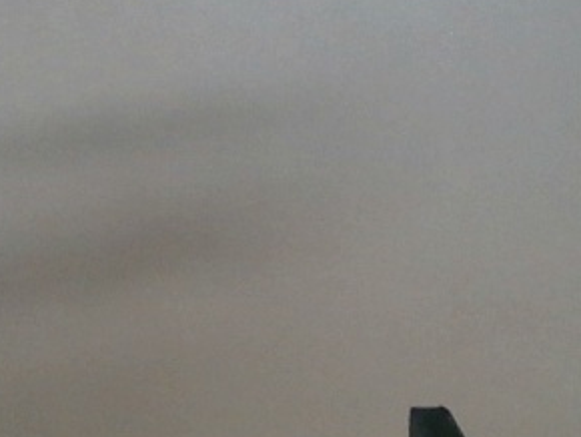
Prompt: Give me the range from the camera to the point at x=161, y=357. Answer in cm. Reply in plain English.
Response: The range from the camera to the point at x=161, y=357 is 67 cm.

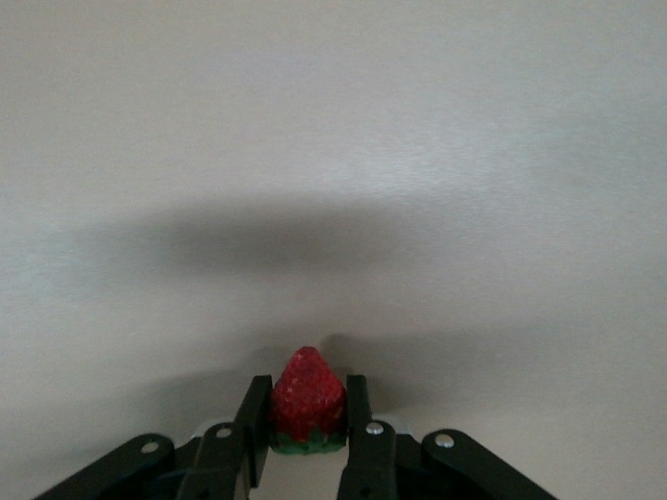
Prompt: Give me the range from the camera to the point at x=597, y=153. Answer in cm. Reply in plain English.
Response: The range from the camera to the point at x=597, y=153 is 15 cm.

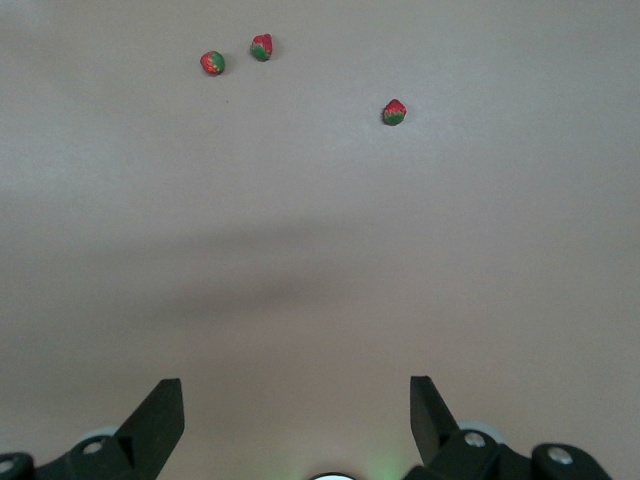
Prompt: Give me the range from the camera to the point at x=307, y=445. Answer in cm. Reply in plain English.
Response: The range from the camera to the point at x=307, y=445 is 71 cm.

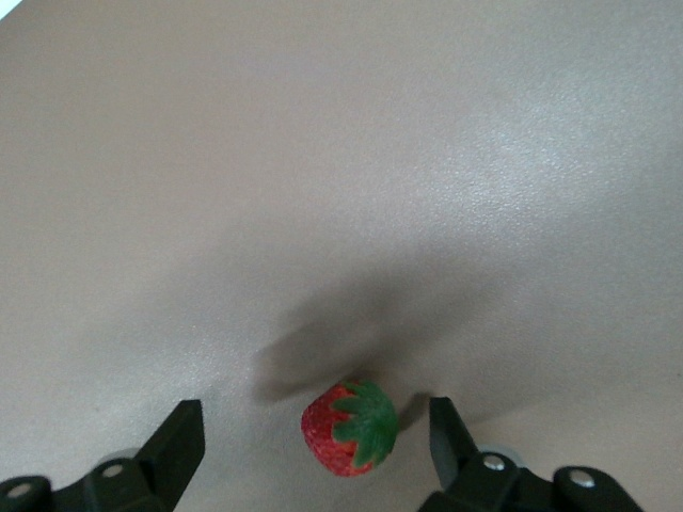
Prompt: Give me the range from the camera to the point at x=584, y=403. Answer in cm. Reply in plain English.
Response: The range from the camera to the point at x=584, y=403 is 15 cm.

